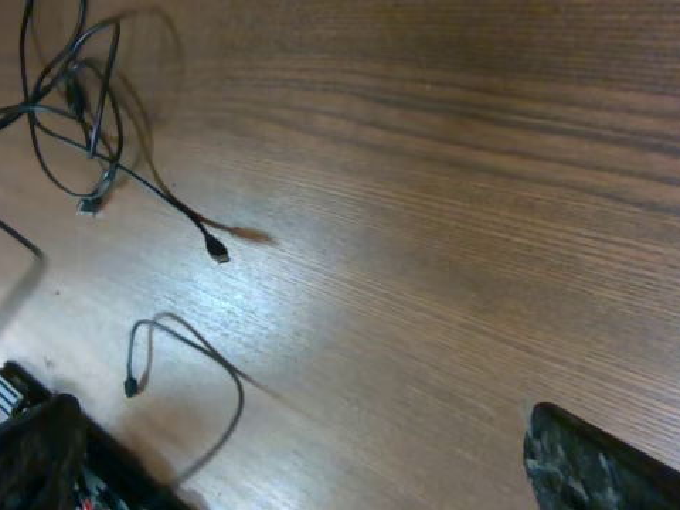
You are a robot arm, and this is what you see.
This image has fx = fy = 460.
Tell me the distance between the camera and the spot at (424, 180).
roughly 0.21 m
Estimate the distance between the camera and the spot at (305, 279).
roughly 0.26 m
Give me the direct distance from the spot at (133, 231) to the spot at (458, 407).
roughly 0.26 m
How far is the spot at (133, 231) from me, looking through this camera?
roughly 0.34 m
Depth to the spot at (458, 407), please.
roughly 0.22 m
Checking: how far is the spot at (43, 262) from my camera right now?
roughly 0.43 m
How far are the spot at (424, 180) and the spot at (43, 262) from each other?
roughly 0.40 m
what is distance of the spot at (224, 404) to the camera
roughly 0.32 m
